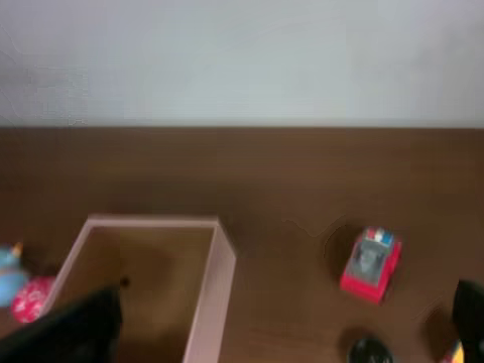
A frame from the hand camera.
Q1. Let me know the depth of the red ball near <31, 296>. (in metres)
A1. 0.441 m

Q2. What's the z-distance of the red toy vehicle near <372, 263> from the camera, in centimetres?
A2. 38.4 cm

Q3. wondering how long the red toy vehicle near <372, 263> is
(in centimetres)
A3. 9.1 cm

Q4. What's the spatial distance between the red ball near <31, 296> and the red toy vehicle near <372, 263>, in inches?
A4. 17.9 in

